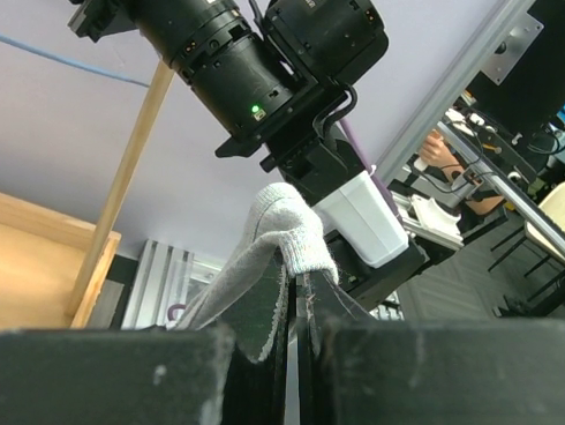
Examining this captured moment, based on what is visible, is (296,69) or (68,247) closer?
(296,69)

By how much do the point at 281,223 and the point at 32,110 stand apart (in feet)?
2.142

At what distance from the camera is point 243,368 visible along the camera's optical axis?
44 millimetres

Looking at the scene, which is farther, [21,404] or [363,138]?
[363,138]

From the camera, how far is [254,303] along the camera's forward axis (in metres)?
0.095

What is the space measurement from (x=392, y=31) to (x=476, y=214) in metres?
1.006

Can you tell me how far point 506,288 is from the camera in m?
3.230

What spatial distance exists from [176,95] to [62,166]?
0.226 metres

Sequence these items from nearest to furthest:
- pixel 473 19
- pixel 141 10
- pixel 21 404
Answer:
pixel 21 404
pixel 141 10
pixel 473 19

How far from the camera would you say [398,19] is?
596 millimetres

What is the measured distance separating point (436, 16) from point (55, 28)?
505mm

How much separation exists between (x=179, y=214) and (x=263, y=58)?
1.857 ft

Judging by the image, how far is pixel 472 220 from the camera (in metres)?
1.465

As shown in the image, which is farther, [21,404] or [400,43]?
[400,43]

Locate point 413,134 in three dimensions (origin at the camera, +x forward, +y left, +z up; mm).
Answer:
(690, -204, 121)

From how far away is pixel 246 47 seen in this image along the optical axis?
269mm

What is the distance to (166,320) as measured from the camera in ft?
2.436

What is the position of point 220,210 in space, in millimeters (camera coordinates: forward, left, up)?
(801, 107, 4)

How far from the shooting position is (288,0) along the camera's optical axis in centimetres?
26.2

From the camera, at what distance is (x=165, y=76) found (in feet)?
1.417

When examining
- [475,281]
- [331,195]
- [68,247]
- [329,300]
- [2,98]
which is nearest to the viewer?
[329,300]

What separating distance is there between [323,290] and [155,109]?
397mm

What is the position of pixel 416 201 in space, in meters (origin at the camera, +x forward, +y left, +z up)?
(1.431, -0.431, 0.036)
